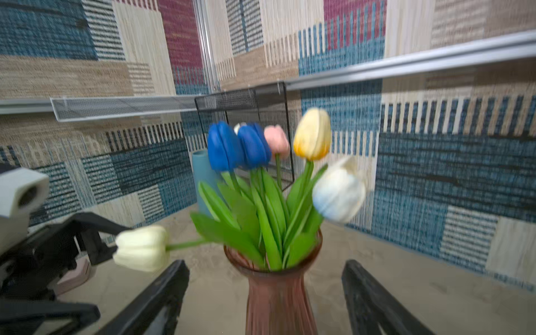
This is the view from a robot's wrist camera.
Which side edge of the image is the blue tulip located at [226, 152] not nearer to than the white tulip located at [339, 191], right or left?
right
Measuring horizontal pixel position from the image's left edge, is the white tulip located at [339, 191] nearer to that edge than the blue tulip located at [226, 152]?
no
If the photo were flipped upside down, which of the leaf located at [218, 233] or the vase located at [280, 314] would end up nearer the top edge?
the vase
